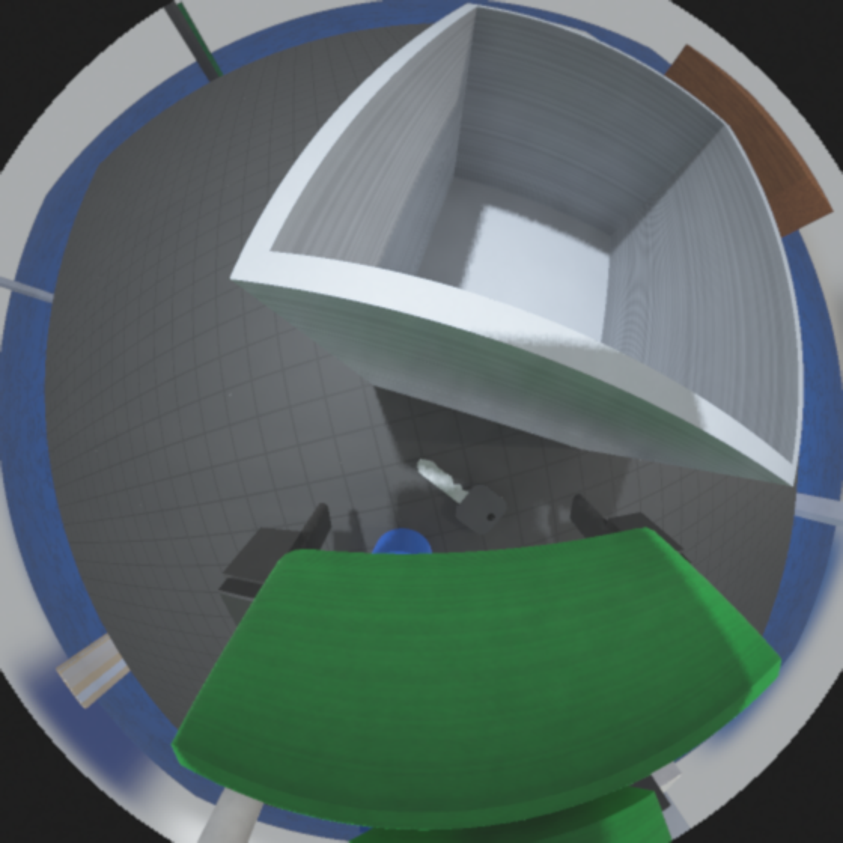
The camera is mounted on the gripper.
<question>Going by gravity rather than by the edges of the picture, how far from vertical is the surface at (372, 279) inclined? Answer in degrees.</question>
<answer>90 degrees</answer>
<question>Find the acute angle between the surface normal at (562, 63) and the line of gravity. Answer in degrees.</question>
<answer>90 degrees</answer>
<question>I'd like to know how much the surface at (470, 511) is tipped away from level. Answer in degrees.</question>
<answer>0 degrees</answer>
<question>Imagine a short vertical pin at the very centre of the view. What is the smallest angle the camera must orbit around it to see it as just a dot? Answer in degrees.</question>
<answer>0 degrees</answer>
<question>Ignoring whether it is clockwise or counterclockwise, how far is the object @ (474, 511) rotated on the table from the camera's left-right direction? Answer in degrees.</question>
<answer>39 degrees</answer>
